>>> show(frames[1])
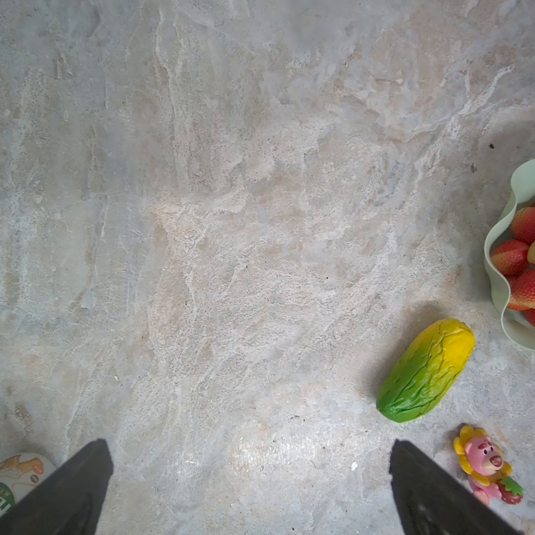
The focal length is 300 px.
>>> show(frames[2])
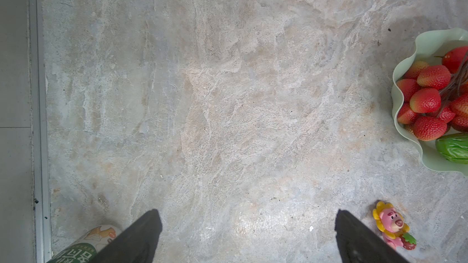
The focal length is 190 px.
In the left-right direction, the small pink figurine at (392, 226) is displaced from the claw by two hundred forty-nine millimetres to the right.
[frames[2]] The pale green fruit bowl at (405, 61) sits three hundred sixty millimetres from the gripper's fingertips.
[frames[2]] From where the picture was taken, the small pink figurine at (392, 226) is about three hundred twenty-one millimetres away.
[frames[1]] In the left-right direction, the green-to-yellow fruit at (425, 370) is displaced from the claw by one hundred seventy-eight millimetres to the right.
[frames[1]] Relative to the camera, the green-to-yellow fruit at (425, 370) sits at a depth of three hundred four millimetres.
